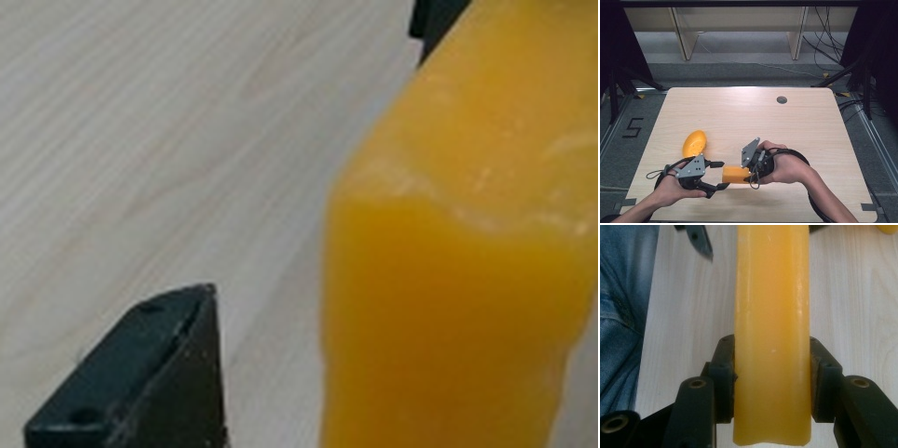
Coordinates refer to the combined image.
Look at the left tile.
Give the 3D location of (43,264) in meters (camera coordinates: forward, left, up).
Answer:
(0.286, 0.091, -0.015)

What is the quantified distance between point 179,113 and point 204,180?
0.05 metres

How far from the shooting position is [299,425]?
221 mm

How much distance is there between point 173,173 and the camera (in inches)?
12.59

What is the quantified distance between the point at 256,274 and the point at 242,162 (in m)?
0.07

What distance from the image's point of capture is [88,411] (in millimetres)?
71

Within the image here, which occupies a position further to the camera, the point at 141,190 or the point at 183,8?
the point at 183,8

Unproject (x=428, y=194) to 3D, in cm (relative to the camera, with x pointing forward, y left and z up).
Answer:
(7.8, -1.4, 0.3)

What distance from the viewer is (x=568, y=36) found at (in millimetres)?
112

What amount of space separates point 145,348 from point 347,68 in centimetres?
30.3

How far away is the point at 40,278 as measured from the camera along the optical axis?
0.920 feet

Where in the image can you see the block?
[480,281]

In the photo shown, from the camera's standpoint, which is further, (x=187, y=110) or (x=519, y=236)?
(x=187, y=110)

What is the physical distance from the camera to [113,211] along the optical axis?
0.30 m

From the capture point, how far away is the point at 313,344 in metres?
0.24

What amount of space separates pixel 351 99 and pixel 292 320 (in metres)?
0.13

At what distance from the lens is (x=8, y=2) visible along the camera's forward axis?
457 millimetres

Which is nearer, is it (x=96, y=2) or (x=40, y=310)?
(x=40, y=310)
